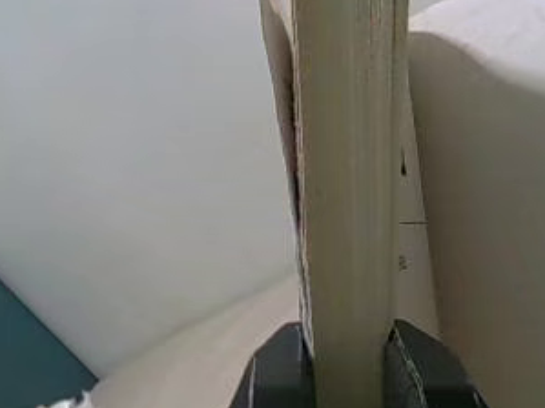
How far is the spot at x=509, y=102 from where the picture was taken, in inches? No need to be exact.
6 inches
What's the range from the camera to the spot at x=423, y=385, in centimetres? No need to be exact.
8 centimetres
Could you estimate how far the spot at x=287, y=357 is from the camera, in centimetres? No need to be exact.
9 centimetres
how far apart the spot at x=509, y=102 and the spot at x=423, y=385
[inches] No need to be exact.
4 inches
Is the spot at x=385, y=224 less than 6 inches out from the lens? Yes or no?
Yes
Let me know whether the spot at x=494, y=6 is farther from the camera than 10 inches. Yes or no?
No
